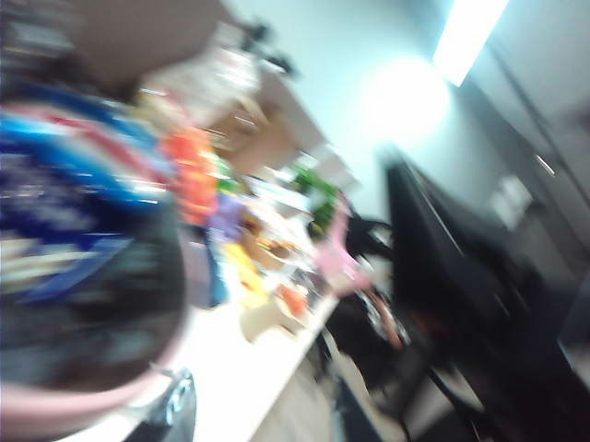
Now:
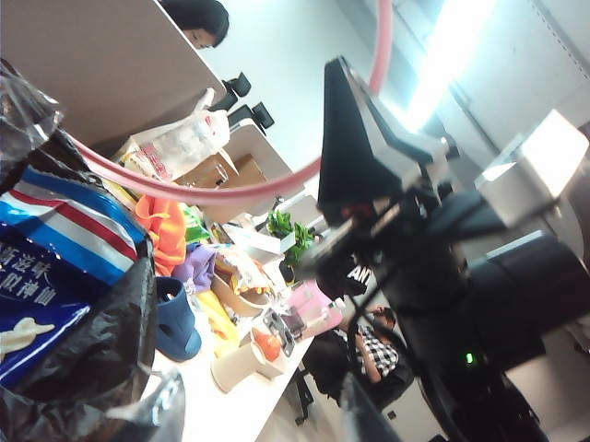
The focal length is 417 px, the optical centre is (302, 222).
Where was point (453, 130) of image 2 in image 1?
[490, 90]
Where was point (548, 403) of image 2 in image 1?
hidden
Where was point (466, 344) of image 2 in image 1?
moved
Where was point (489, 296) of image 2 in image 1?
moved
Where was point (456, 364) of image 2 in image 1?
moved
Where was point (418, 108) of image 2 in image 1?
[454, 65]
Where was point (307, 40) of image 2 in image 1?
out of view
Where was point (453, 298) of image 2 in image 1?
moved
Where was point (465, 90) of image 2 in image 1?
[505, 47]
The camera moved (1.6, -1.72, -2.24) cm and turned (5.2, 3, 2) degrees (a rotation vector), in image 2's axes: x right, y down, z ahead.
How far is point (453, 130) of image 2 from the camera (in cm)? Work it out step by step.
Same point in image 1: (490, 90)
Lens distortion: small
With the camera's turn undone = (490, 90) rotated by (-5.2, -3, -2) degrees = (456, 127)
Shift in x = 456 - 453 = 3 px, too small to triangulate
Depth by eye: about 464.4 cm
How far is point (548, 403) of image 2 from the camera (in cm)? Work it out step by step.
Same point in image 1: hidden, so can't triangulate
Depth by eye: about 474.2 cm
